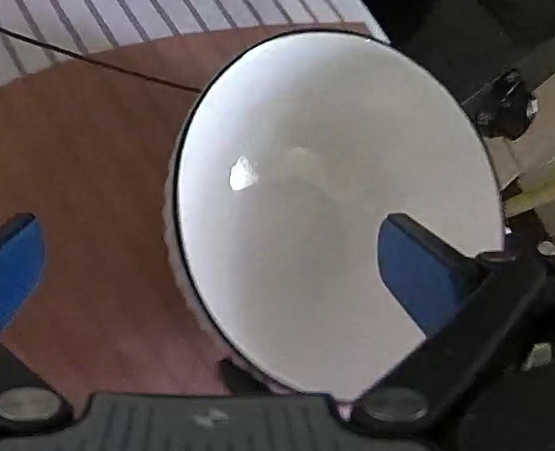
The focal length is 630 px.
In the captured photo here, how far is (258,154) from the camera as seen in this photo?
0.202 metres

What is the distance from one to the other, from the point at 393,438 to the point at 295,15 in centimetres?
22.8

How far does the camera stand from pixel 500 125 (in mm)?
393

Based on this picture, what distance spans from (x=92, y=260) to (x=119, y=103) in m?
0.059

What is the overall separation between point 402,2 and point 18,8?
0.241 meters

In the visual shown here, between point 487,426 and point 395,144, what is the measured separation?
0.166m

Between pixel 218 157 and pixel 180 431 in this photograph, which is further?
pixel 218 157

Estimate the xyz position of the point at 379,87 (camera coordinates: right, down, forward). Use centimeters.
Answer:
(3.6, -4.7, 21.3)

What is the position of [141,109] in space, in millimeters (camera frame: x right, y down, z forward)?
(-50, -42, 225)

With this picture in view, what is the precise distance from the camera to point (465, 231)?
212 millimetres

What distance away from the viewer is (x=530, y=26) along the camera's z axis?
0.435 meters

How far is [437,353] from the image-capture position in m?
0.076

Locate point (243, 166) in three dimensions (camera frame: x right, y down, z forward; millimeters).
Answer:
(-11, -19, 198)

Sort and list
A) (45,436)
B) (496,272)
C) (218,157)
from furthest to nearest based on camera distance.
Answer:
(218,157) > (496,272) > (45,436)

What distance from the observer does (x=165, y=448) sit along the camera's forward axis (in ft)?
0.200

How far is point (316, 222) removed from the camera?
219mm

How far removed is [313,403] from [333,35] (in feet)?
0.507

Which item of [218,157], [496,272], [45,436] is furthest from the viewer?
[218,157]

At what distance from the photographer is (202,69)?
23.8 centimetres

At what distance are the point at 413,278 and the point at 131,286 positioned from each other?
0.114 meters

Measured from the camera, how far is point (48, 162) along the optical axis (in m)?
0.207

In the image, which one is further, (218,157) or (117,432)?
(218,157)
